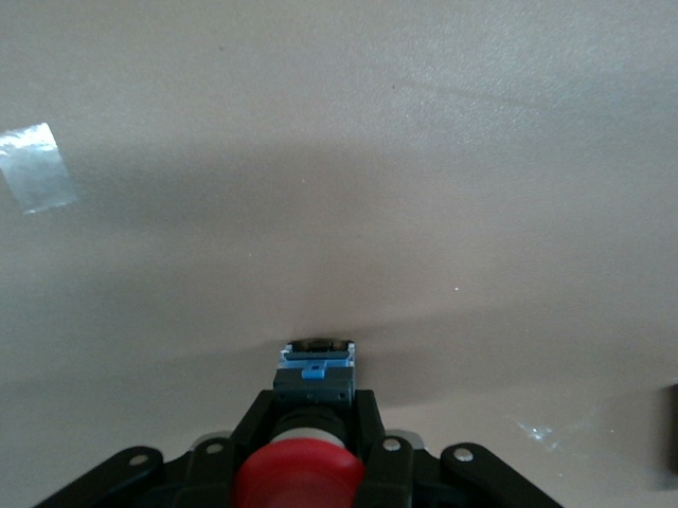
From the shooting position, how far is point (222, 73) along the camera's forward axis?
0.484 ft

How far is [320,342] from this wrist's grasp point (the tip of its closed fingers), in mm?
29

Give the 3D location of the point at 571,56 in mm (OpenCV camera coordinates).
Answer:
(84, -74, 149)

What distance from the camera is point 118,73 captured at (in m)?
0.147

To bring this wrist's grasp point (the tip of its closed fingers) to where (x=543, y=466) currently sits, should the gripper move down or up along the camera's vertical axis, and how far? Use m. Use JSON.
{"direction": "down", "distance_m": 0.041}

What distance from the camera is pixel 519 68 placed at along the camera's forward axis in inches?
5.88

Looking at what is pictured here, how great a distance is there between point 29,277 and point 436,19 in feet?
0.621

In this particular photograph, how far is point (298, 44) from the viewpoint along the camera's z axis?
146mm

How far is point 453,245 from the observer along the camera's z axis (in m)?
0.168

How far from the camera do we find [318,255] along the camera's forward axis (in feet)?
0.553

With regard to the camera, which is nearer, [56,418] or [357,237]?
[357,237]

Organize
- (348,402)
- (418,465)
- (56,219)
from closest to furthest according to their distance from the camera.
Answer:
(418,465) < (348,402) < (56,219)

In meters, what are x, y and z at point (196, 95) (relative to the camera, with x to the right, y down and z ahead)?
(-0.053, -0.060, 0.150)

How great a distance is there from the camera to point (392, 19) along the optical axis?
144 mm

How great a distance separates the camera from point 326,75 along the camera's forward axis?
5.85 inches

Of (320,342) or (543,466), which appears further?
(543,466)

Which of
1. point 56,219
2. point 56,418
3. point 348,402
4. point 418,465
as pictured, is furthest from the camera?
point 56,418

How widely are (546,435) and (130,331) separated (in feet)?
0.653

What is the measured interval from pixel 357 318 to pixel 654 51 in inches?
5.91

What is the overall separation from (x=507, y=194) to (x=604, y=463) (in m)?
0.149

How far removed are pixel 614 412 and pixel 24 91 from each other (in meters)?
0.284

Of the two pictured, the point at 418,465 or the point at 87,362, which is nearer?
the point at 418,465

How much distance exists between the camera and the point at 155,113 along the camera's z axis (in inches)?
5.95

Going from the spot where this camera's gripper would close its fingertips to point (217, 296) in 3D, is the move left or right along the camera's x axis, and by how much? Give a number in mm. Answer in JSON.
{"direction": "left", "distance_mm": 42}

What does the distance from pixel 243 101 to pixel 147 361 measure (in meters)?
0.119

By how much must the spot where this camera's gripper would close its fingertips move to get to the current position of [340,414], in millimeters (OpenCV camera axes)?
(10, -8, -22)

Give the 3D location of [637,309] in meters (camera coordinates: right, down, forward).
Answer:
(0.130, 0.022, 0.179)
